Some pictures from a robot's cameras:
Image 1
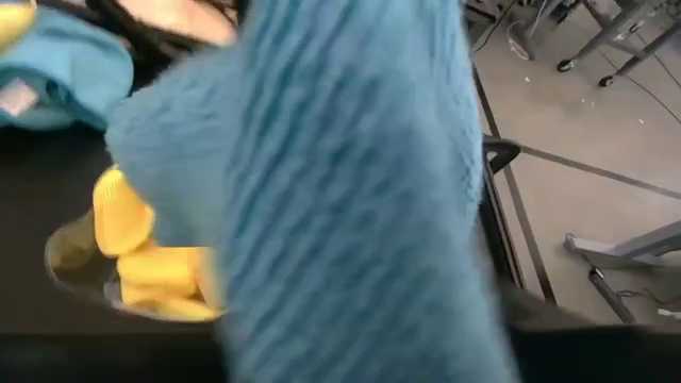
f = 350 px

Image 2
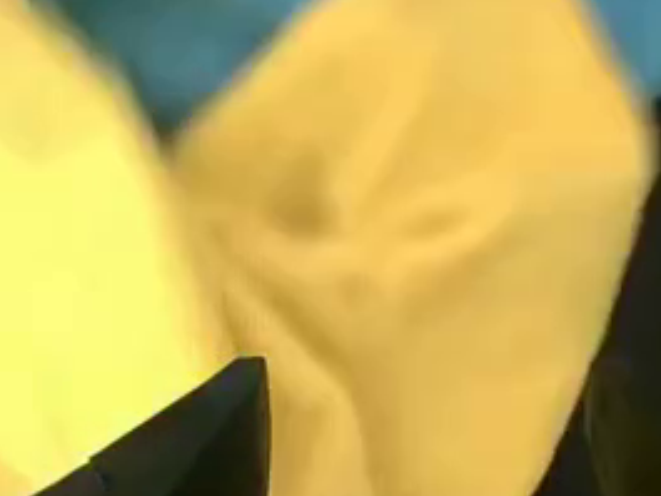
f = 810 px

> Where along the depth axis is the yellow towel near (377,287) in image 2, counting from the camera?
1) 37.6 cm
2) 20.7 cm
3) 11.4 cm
2
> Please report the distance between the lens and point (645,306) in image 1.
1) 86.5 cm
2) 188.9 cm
2
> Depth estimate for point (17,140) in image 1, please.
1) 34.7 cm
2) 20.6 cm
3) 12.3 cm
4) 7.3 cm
1
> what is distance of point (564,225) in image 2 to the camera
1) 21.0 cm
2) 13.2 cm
1
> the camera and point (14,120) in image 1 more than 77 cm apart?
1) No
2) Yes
1
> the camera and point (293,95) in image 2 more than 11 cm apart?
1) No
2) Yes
2
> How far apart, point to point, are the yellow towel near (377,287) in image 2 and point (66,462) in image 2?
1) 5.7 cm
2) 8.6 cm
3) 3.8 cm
2
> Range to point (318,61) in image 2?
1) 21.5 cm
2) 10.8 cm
1
